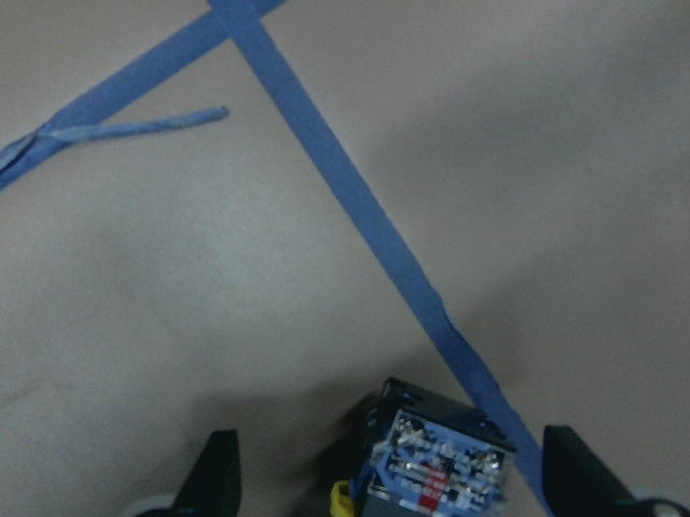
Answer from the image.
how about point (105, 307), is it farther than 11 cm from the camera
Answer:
yes
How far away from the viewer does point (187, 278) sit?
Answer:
15.4 cm
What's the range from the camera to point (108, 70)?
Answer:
14.9 cm
